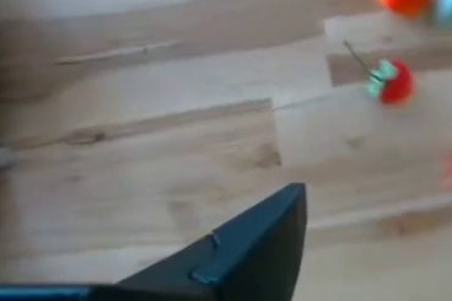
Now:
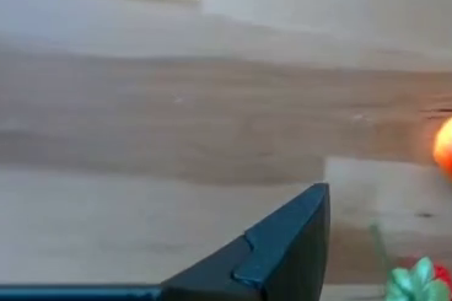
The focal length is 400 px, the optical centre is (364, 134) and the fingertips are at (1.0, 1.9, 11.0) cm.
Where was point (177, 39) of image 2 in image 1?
out of view
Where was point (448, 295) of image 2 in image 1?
[397, 72]
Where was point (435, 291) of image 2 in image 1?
[389, 71]
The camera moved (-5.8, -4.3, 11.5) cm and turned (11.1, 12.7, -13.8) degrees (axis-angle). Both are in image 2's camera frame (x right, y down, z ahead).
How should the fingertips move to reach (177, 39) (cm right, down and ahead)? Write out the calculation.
In image 1: out of view, so can't triangulate
Estimated depth: about 12.9 cm
Right of the camera = (x - centre x) * depth / focal length = (177 - 364) * 12.9 / 400 = -6.0 cm
Down from the camera = (y - centre y) * depth / focal length = (39 - 134) * 12.9 / 400 = -3.1 cm
From the fingertips = (right, down, depth) - fingertips = (-6.0, -3.1, 12.9) - (1.0, 1.9, 11.0) = (-7.0, -5.0, 1.9) cm
If I closed now, would that point be between the fingertips? no
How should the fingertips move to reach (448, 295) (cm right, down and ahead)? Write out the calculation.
In image 1: (397, 72)
Lens distortion: small
With the camera's turn undone = (397, 72) rotated by (-11.1, -12.7, 13.8) degrees = (313, 148)
Shift in y = 148 - 295 = -147 px
Pixels from centre = 148 - 134 = 14 px
Depth = (focal length * move down - pixels from centre * move ahead) / shift = (400 * (-4.3) - 14 * 11.5) / (-147) = (-1720 - 161) / (-147) = -1881 / (-147) = 12.8 cm
Right of the camera = (x - centre x) * depth / focal length = (448 - 364) * 12.8 / 400 = 2.7 cm
Down from the camera = (y - centre y) * depth / focal length = (295 - 134) * 12.8 / 400 = 5.2 cm
From the fingertips = (right, down, depth) - fingertips = (2.7, 5.2, 12.8) - (1.0, 1.9, 11.0) = (1.7, 3.3, 1.8) cm
If I closed now, would that point be between the fingertips? no
